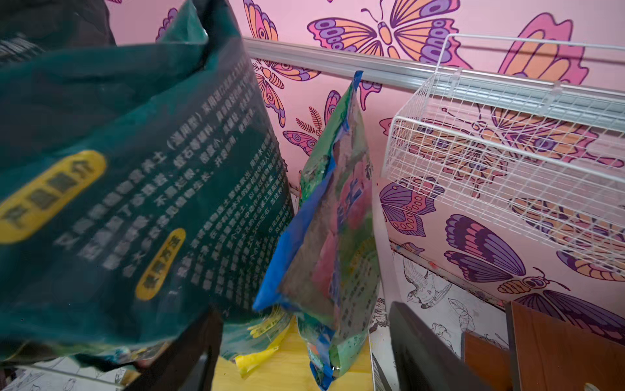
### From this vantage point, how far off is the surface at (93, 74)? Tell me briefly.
About 9 cm.

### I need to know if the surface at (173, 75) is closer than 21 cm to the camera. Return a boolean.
true

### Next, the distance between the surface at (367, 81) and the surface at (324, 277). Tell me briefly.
Estimated: 39 cm.

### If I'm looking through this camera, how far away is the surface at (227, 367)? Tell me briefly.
Close to 26 cm.

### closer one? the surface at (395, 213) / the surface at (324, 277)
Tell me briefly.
Closer: the surface at (324, 277)

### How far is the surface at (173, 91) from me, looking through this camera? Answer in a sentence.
The depth is 10 cm.

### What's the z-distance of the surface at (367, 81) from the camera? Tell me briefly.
Somewhere near 41 cm.

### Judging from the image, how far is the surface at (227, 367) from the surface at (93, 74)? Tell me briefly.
Approximately 30 cm.

